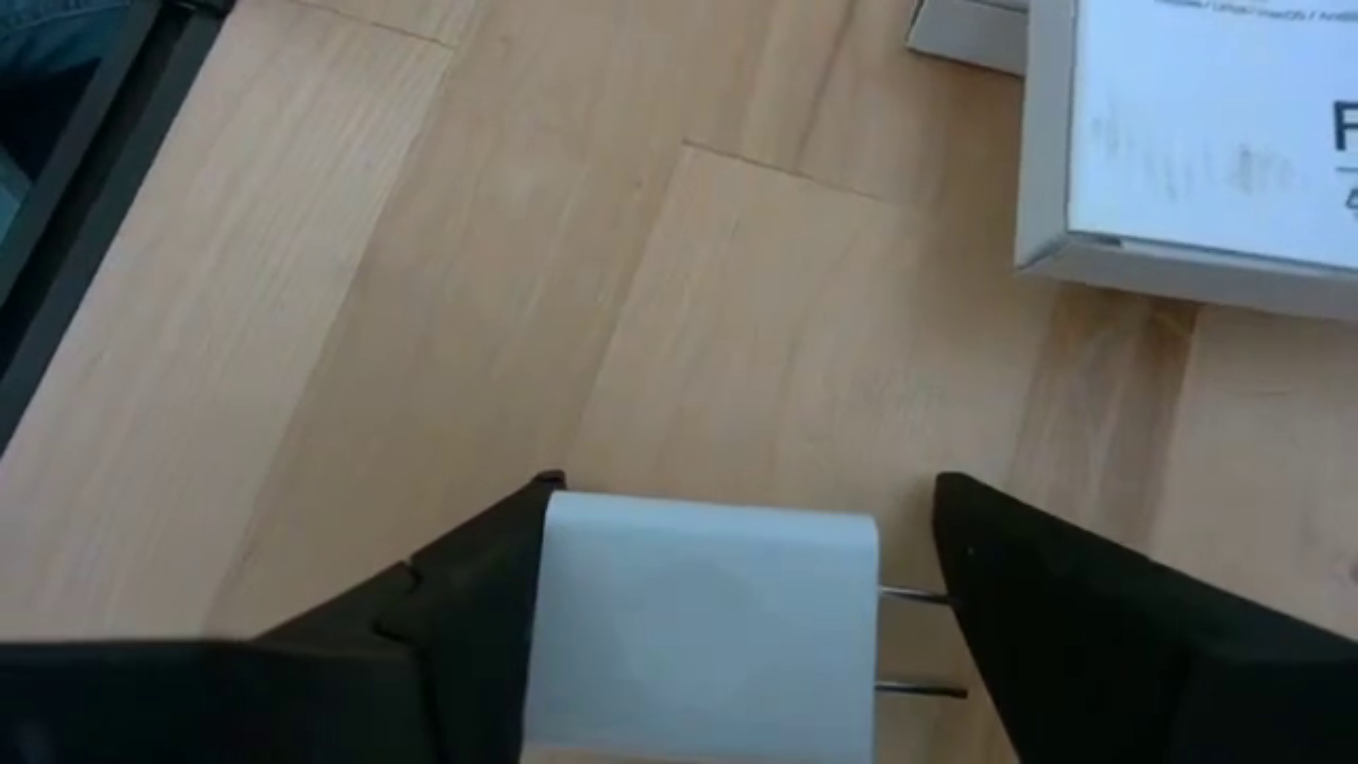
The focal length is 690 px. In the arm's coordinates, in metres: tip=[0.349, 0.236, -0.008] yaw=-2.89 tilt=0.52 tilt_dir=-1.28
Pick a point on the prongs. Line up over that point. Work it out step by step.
Prongs: pixel (915, 597)
Spot straight below the gripper: (748, 503)
Error right in the image ~ 0.025 m
Error up in the image ~ -0.015 m
Image right, in the arm's axes = (cos(yaw), sin(yaw)) = (cos(-2.89), sin(-2.89)) = (-0.969, -0.249)
Image up, in the arm's axes = (-sin(yaw), cos(yaw)) = (0.249, -0.969)
Move = error right * image right + error up * image up = 0.025 * (-0.969, -0.249) + (-0.015) * (0.249, -0.969) = (-0.028, 0.008) m
Goal = tip + move = (0.349, 0.236) + (-0.028, 0.008) = (0.321, 0.244) m
Distance to move = sqrt((-0.028)**2 + 0.008**2) = 0.029 m
Lined up already (within 0.02 m)? 0.029 >= 0.02, so no
